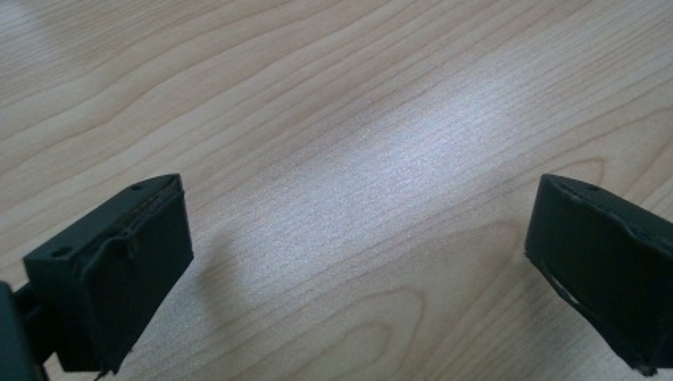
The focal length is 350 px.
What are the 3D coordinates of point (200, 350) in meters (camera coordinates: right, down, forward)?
(-0.038, 0.044, 0.095)

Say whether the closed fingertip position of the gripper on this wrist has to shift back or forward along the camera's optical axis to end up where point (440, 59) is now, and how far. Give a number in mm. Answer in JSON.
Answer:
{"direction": "forward", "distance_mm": 22}

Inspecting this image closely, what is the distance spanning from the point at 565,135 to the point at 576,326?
0.206ft

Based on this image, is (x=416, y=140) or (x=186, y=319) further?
(x=416, y=140)

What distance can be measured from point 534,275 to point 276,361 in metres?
0.078

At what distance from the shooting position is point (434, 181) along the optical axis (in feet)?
0.371

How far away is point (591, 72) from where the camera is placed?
130mm

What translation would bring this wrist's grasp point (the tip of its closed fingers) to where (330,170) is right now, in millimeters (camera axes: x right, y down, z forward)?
(-12, -9, 4)

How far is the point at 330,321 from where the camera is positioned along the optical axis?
0.318 ft

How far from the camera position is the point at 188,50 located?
139 mm

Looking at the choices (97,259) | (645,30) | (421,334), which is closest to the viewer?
(97,259)

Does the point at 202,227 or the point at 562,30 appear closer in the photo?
the point at 202,227

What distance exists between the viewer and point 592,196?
2.67 inches

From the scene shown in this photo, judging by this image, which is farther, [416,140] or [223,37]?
[223,37]

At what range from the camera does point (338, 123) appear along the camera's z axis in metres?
0.123

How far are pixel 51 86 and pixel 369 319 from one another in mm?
148

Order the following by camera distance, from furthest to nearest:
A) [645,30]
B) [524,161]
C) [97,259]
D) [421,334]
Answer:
[645,30] → [524,161] → [421,334] → [97,259]

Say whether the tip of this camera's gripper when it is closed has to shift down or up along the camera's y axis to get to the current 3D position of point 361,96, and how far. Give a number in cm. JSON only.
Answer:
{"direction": "up", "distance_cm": 3.7}

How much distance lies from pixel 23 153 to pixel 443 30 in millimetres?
165

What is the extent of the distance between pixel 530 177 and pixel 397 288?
5.8 centimetres

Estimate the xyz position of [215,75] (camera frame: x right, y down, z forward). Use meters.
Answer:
(-0.047, -0.045, 0.133)

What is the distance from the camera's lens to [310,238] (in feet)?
0.350

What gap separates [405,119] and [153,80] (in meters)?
0.098

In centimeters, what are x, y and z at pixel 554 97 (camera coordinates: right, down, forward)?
(8.0, -3.4, 12.5)

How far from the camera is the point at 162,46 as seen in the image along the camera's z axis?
0.461 ft

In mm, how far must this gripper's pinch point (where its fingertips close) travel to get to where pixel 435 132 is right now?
35

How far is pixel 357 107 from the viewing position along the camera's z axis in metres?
0.126
